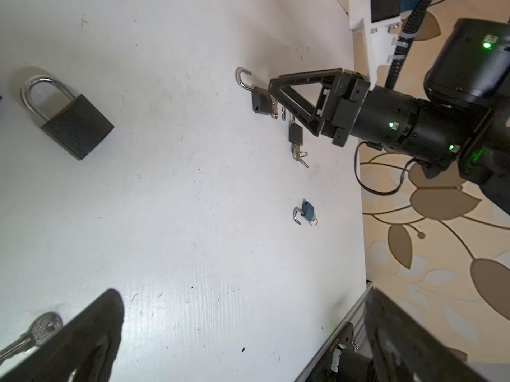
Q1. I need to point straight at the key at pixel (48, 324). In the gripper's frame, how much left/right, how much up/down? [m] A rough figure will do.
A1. 0.12m to the left, 0.06m down.

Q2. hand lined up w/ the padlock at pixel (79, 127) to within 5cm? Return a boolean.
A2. False

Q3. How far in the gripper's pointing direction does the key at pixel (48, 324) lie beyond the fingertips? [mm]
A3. Roughly 32mm.

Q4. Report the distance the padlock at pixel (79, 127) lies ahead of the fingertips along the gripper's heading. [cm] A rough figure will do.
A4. Roughly 9cm.

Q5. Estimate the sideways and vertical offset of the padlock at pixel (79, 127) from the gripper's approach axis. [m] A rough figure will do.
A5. 0.11m to the left, 0.04m up.

